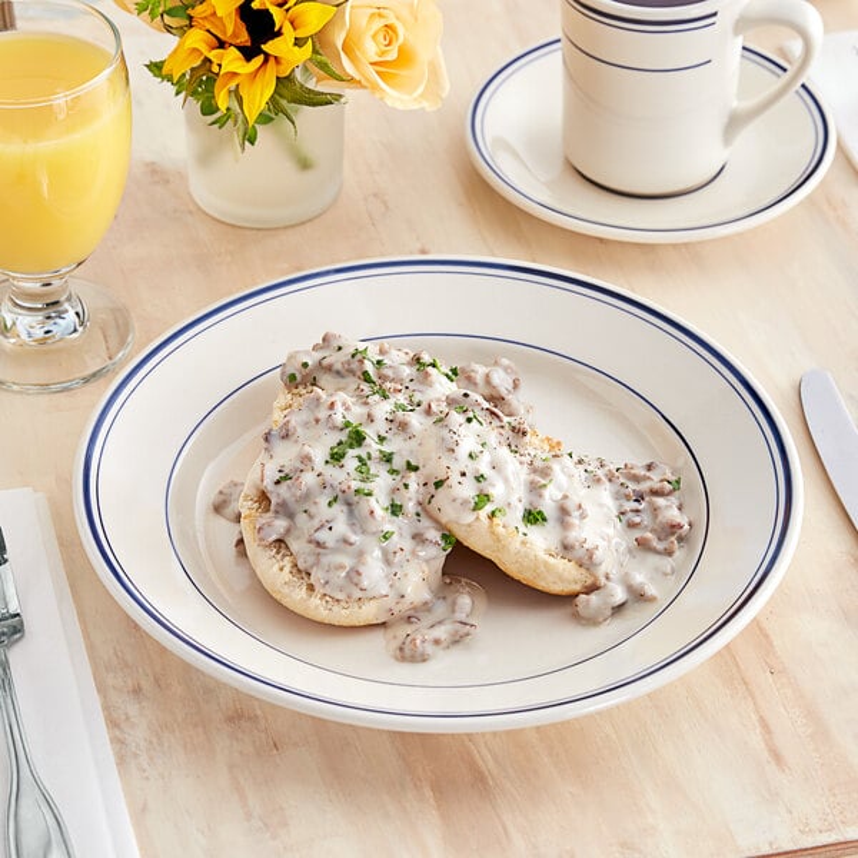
**Question:** how long is the thing, the white plate with blue stripe seen at 572,395
**Answer:** about 26.4 centimeters

**Question:** Work out how long the white saucer is.
**Answer:** about 15.6 centimeters

**Question:** How far away does the white saucer sit from the point where this was shot?
**Answer:** about 91.4 centimeters

